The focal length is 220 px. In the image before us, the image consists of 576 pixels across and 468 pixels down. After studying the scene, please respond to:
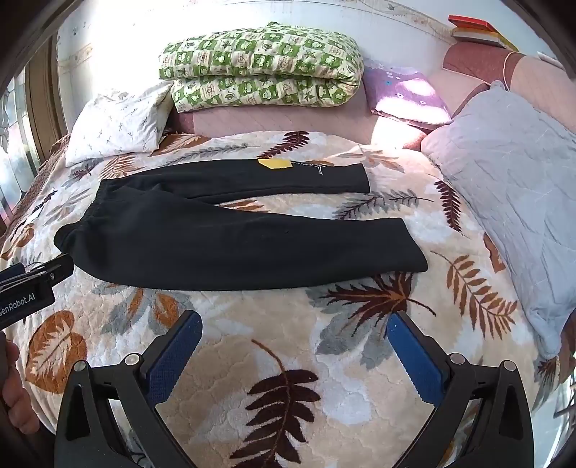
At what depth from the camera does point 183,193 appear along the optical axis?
31.4cm

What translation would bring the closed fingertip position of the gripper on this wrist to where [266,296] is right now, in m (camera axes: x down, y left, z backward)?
(0.014, 0.029, -0.093)

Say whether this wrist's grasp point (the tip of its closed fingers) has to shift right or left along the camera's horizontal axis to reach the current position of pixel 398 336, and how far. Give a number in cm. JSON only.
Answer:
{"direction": "right", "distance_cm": 5.1}

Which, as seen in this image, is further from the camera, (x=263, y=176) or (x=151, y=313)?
(x=263, y=176)

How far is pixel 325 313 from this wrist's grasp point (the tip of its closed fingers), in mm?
93

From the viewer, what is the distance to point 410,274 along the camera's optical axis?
25.1cm

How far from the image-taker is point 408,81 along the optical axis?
472 mm

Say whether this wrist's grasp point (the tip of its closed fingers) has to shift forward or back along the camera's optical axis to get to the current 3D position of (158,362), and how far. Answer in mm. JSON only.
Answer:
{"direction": "back", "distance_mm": 66}

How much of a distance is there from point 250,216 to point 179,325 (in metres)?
0.217

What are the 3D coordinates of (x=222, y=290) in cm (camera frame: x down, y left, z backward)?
(4.5, 7.4, -21.9)

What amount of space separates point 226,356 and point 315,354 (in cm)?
7.9

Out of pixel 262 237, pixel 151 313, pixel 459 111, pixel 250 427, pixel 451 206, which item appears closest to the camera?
pixel 250 427

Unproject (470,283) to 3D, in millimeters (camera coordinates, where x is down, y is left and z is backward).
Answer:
(52, -252, -239)

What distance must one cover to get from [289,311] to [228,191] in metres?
0.214

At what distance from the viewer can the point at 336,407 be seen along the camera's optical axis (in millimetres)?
145

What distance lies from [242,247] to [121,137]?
1.658 feet

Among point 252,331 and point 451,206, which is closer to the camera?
point 252,331

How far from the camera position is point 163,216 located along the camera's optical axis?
0.872 feet

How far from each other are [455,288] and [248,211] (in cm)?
30.5

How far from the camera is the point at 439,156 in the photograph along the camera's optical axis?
1.481ft

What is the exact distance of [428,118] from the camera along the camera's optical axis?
1.471ft

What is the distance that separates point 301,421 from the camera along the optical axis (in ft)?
0.447

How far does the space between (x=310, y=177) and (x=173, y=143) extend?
15.62 inches

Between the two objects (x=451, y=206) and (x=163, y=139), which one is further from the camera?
(x=163, y=139)

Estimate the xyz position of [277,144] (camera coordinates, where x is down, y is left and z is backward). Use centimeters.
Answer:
(-24.7, 4.0, -49.2)

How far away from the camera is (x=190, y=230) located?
26.0 centimetres

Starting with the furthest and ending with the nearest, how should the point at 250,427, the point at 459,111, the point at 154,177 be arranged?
the point at 459,111, the point at 154,177, the point at 250,427
